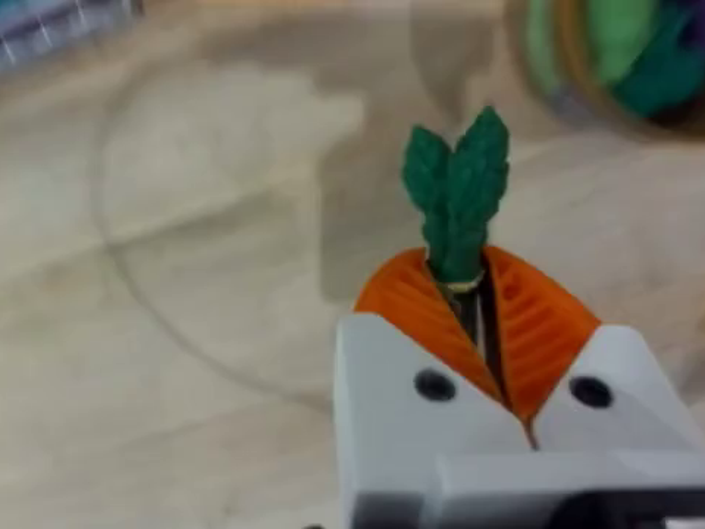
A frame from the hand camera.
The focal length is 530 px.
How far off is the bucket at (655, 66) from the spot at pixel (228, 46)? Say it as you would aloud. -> twenty-five centimetres
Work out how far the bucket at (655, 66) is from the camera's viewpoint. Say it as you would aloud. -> thirty centimetres
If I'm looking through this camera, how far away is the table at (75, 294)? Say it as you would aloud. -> thirty-seven centimetres
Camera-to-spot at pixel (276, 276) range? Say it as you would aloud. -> thirty-seven centimetres
